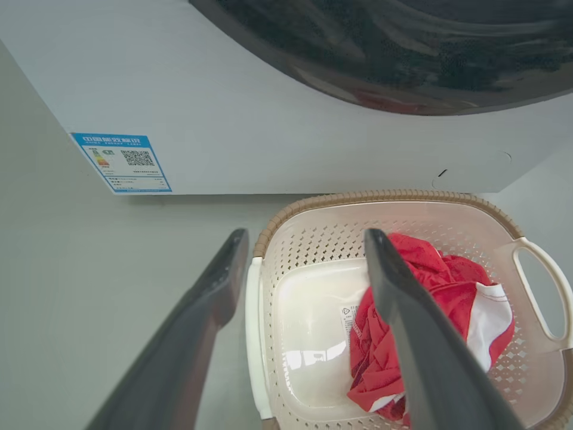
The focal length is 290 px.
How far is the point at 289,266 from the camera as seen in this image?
0.350m

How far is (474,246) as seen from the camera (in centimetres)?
33.9

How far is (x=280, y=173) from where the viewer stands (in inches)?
14.02

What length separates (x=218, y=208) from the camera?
1.420ft

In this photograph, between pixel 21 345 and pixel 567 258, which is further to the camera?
pixel 567 258

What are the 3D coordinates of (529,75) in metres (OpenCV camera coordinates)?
(0.215, -0.125, 0.240)

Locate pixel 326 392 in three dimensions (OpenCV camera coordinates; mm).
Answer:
(44, 194, 305)

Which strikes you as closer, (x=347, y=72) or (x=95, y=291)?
(x=347, y=72)

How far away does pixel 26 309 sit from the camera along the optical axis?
13.16 inches

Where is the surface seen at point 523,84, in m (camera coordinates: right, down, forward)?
(0.217, -0.120, 0.248)

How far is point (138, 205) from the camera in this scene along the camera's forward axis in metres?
0.417

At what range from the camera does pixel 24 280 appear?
34.9 cm

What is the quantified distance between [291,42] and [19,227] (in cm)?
40.8

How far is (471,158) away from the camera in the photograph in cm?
38.7

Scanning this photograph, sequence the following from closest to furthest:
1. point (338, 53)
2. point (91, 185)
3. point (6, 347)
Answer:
point (338, 53) < point (6, 347) < point (91, 185)

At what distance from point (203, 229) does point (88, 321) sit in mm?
171

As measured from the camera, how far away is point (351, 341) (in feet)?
1.093

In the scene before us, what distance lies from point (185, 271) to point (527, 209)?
24.01 inches

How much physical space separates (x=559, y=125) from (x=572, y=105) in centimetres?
3.9

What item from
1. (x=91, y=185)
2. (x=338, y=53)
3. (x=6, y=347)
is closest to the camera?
(x=338, y=53)

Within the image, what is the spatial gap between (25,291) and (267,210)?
31.0cm

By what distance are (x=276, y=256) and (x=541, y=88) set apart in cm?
30.4
